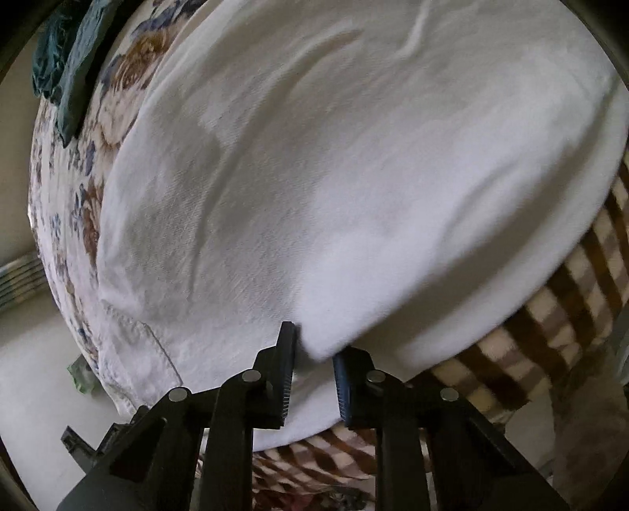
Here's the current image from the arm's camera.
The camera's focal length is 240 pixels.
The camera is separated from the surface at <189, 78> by 11cm.
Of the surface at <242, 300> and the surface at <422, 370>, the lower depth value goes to the surface at <422, 370>.
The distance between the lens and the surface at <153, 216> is 14cm.
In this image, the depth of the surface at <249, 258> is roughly 13cm.
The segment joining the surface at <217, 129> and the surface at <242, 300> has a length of 10cm.
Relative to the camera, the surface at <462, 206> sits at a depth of 9cm.
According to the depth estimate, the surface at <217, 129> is 11cm from the camera.
